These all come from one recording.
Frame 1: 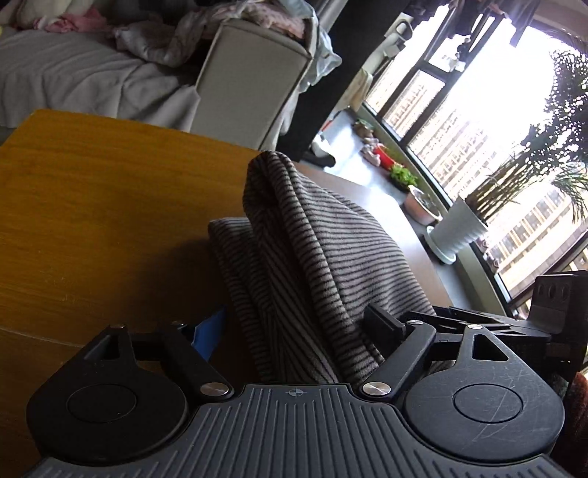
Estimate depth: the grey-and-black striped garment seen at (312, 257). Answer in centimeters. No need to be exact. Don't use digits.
fifteen centimetres
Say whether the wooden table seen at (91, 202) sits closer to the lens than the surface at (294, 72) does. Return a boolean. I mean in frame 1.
true
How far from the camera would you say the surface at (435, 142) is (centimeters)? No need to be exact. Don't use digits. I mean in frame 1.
two hundred forty-four centimetres
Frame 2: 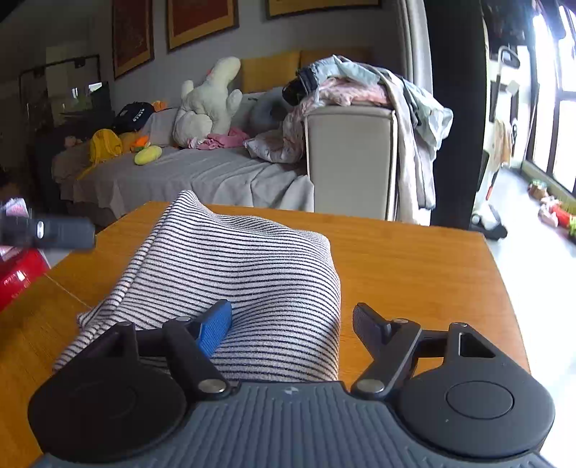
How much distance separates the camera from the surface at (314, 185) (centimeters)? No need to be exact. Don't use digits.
seventy-five centimetres
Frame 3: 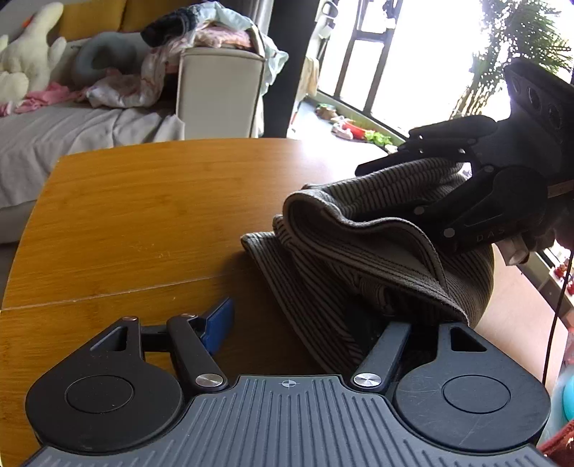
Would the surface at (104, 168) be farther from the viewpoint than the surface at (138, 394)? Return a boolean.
true
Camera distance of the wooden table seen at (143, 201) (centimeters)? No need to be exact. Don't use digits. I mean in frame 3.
twenty-four centimetres
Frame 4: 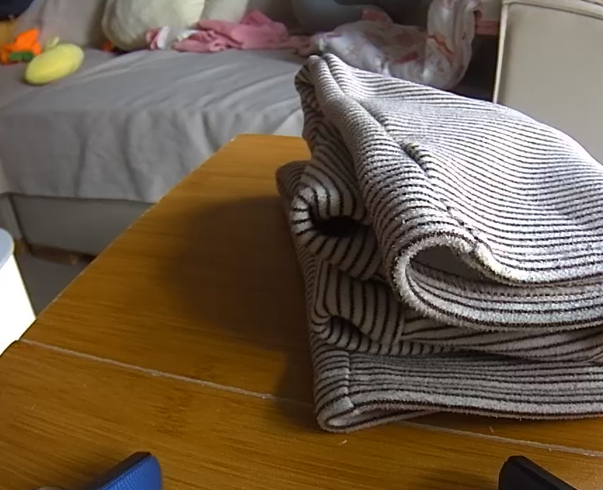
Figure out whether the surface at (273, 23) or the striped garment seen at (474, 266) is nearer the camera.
the striped garment seen at (474, 266)
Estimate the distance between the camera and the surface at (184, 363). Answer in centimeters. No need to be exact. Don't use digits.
nineteen centimetres
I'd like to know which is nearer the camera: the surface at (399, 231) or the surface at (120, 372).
the surface at (399, 231)
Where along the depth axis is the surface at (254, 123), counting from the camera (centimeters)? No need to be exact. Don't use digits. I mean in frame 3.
seventy-eight centimetres
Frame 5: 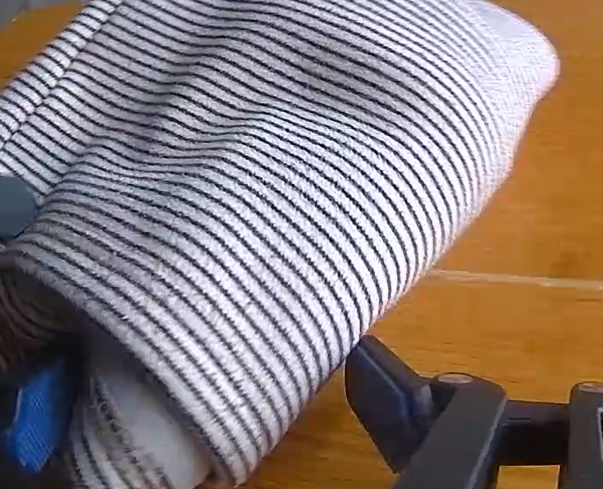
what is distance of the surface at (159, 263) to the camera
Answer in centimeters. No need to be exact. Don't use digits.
fourteen centimetres
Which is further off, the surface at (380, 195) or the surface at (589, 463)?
the surface at (380, 195)
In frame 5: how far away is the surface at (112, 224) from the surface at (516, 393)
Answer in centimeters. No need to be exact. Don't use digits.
eleven centimetres
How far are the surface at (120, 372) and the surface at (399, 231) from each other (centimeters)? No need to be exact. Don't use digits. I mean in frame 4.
twelve centimetres
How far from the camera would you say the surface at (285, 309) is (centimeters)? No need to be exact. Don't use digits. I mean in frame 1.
fifteen centimetres
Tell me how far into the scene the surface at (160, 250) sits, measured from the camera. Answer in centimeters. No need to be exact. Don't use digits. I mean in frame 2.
sixteen centimetres
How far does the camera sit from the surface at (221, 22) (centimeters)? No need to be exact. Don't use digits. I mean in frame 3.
fifty-seven centimetres
